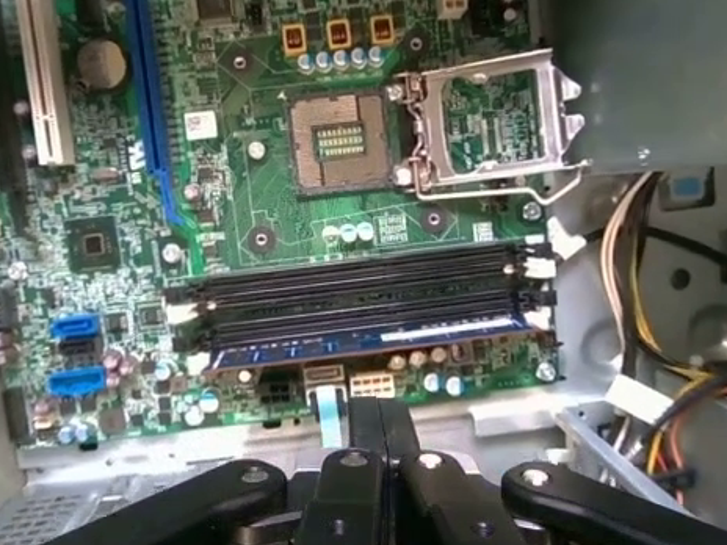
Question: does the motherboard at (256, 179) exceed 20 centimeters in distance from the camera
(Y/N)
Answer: Y

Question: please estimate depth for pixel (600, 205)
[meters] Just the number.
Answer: 0.283

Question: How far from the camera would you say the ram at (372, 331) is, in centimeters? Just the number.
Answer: 26.3

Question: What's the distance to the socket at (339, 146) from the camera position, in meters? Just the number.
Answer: 0.260

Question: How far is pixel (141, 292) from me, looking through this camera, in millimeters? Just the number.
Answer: 262

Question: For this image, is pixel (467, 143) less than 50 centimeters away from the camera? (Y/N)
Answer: Y

